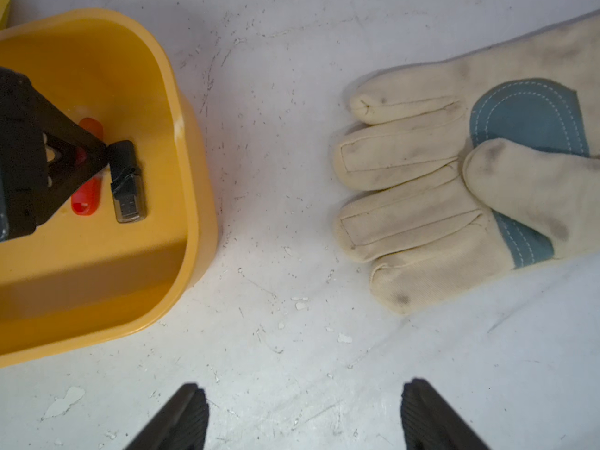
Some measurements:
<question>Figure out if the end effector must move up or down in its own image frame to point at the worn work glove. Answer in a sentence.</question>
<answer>It's up.</answer>
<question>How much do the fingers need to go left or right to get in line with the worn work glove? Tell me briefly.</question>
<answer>Probably 15.4 cm right.</answer>
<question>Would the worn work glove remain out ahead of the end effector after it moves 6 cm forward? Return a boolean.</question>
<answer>True</answer>
